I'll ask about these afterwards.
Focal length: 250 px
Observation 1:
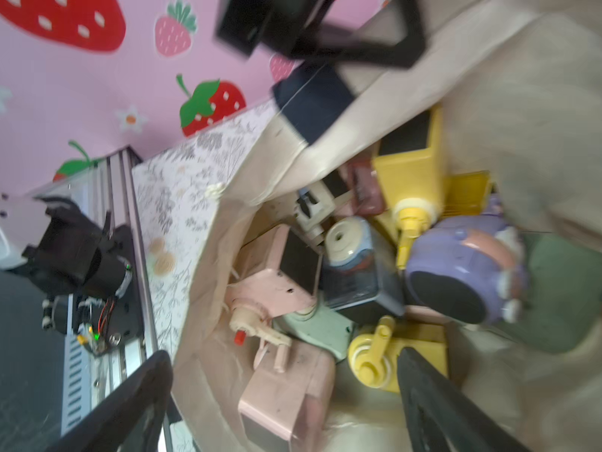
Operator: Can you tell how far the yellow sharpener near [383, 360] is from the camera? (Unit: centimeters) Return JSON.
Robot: {"value_cm": 23.1}
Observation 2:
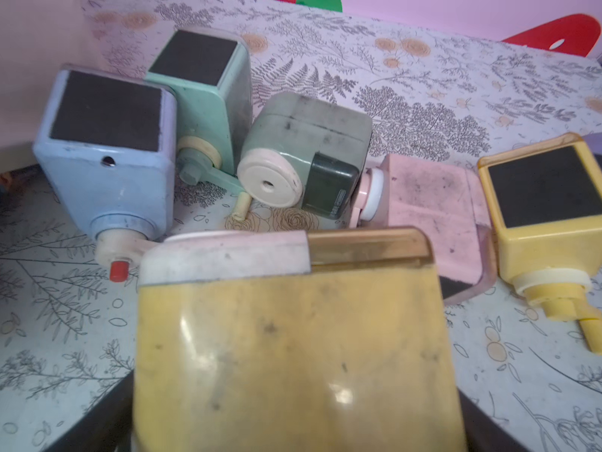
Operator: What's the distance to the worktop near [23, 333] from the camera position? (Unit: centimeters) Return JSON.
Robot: {"value_cm": 14.1}
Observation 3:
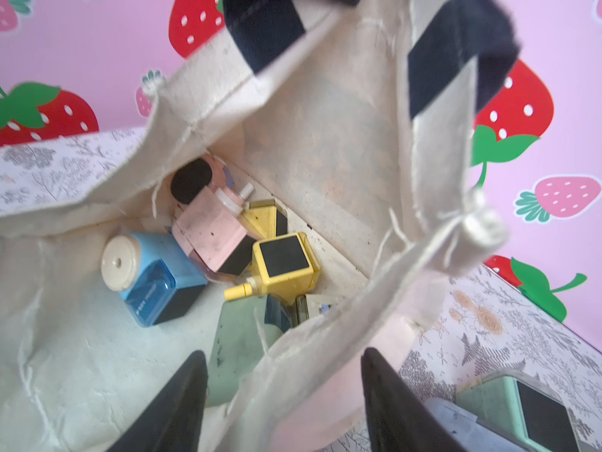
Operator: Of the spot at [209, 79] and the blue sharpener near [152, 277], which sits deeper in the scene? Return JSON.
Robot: {"value": "blue sharpener near [152, 277]"}
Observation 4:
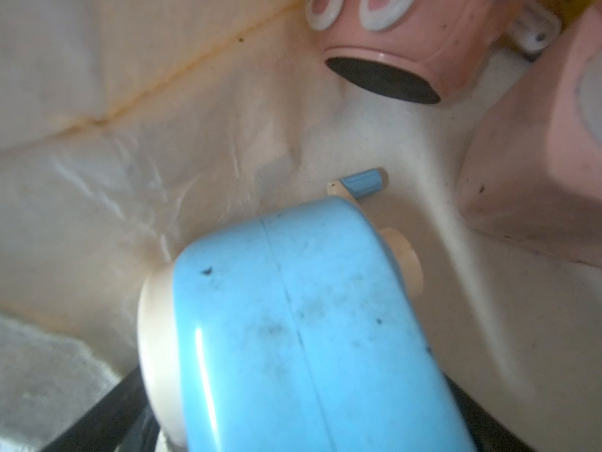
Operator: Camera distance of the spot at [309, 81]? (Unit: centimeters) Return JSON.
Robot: {"value_cm": 11.3}
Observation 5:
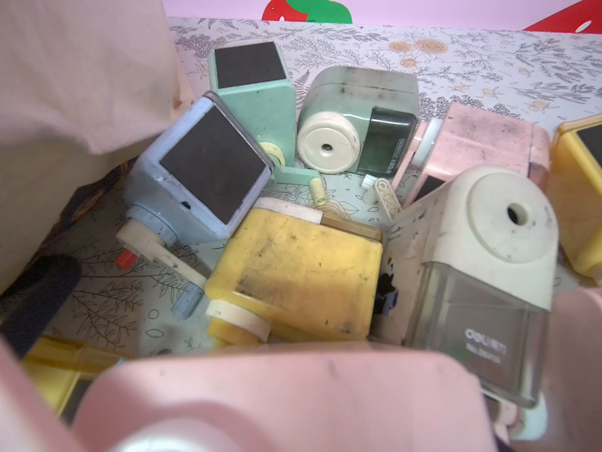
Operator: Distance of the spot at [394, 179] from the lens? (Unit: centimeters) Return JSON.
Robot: {"value_cm": 20.2}
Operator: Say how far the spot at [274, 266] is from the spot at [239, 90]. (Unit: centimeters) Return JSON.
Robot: {"value_cm": 10.3}
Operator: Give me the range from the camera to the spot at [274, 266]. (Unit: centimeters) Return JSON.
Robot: {"value_cm": 12.7}
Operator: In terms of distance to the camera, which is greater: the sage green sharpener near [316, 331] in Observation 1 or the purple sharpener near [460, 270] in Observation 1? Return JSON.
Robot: {"value": "sage green sharpener"}
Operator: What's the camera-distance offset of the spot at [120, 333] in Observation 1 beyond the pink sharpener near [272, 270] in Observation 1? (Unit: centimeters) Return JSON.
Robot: {"value_cm": 14.5}
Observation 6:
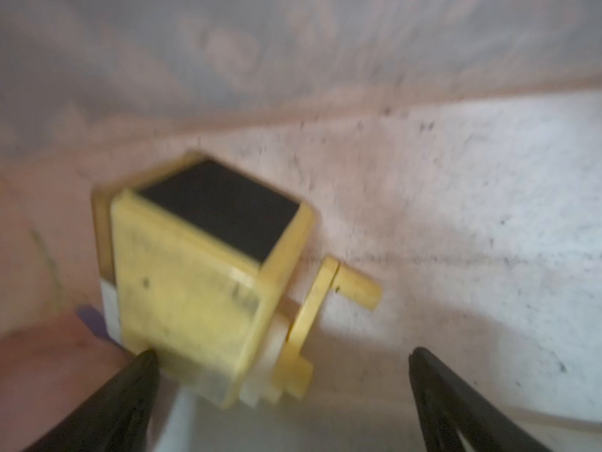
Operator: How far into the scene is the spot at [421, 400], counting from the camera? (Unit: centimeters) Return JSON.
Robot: {"value_cm": 9.2}
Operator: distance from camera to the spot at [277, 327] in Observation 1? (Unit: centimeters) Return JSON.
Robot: {"value_cm": 26.0}
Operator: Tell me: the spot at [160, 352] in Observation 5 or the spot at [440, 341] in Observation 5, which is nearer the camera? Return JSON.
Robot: {"value": "spot at [440, 341] in Observation 5"}
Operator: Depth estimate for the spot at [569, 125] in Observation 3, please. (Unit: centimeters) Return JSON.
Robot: {"value_cm": 39.5}
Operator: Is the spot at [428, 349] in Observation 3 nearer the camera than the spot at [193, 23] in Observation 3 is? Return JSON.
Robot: {"value": true}
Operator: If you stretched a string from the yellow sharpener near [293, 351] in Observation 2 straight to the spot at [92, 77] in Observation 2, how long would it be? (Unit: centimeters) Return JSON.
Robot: {"value_cm": 15.4}
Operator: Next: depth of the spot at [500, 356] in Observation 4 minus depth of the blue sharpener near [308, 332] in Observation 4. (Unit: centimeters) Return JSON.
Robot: {"value_cm": 5.7}
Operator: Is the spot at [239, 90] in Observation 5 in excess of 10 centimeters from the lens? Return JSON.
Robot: {"value": true}
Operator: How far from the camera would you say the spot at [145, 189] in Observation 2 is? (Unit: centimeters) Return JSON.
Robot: {"value_cm": 12.7}
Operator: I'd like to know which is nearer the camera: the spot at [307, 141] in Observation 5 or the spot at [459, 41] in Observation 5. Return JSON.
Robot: {"value": "spot at [307, 141] in Observation 5"}
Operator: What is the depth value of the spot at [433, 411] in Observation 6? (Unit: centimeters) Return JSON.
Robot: {"value_cm": 8.7}
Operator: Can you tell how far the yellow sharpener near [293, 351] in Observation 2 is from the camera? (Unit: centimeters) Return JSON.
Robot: {"value_cm": 5.6}
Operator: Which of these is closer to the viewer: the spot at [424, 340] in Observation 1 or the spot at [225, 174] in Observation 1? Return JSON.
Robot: {"value": "spot at [424, 340] in Observation 1"}
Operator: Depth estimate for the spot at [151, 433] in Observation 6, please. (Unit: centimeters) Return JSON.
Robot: {"value_cm": 11.2}
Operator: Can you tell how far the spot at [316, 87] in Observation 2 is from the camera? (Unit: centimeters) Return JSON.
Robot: {"value_cm": 28.4}
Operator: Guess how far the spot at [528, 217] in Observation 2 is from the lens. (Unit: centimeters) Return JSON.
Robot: {"value_cm": 15.5}
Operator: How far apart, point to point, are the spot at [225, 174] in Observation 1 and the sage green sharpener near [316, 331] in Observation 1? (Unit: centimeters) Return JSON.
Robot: {"value_cm": 33.6}
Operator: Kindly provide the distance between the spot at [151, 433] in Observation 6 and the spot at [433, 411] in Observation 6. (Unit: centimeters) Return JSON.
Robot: {"value_cm": 11.9}
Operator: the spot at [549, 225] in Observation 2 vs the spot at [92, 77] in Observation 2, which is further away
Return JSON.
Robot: {"value": "spot at [549, 225] in Observation 2"}
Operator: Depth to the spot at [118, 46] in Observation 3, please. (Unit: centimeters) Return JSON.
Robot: {"value_cm": 42.6}
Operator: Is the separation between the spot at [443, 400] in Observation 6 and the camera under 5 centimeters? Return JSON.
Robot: {"value": false}
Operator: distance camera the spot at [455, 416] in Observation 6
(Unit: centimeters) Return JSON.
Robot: {"value_cm": 7.6}
